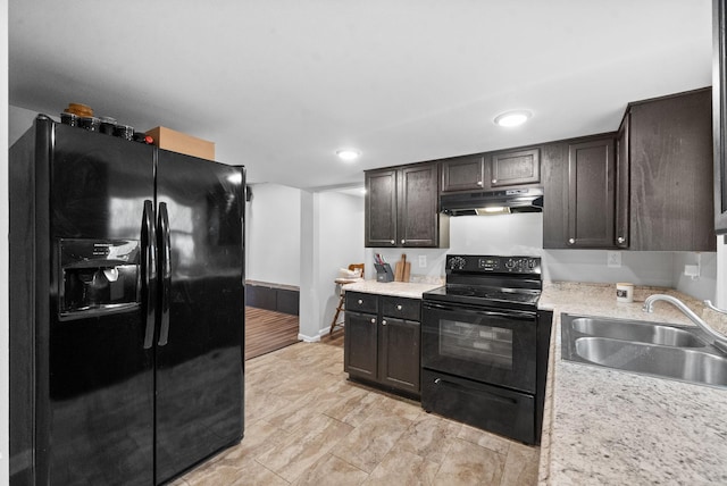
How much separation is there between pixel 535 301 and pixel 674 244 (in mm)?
841

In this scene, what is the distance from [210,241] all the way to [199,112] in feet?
2.61

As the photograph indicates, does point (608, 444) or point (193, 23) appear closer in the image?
point (608, 444)

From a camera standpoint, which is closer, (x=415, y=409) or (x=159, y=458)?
(x=159, y=458)

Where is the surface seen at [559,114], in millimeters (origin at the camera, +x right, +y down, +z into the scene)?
(1200, -790, 1937)

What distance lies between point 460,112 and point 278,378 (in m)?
2.91

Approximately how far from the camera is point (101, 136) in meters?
1.43

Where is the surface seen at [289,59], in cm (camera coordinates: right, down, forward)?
(-33, -80, 138)

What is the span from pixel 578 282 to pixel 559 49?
1989 millimetres

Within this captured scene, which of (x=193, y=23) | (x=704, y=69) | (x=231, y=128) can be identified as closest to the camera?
(x=193, y=23)

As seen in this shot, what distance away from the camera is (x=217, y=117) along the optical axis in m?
2.00

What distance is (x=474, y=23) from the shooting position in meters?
1.15

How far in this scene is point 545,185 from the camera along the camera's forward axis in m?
2.49

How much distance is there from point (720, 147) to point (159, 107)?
240 centimetres

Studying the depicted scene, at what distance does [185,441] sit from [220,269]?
3.16ft

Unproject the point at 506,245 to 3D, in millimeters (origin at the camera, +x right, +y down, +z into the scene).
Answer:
(1319, 26, 2926)

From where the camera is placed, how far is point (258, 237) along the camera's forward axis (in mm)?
6598

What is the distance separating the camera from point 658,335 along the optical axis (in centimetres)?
160

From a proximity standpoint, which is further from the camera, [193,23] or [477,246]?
[477,246]

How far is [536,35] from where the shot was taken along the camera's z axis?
3.99 ft

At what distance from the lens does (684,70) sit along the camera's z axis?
143 cm

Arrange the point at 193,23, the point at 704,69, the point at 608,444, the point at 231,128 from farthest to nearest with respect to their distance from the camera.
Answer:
the point at 231,128, the point at 704,69, the point at 193,23, the point at 608,444

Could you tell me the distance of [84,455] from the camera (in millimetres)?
1382
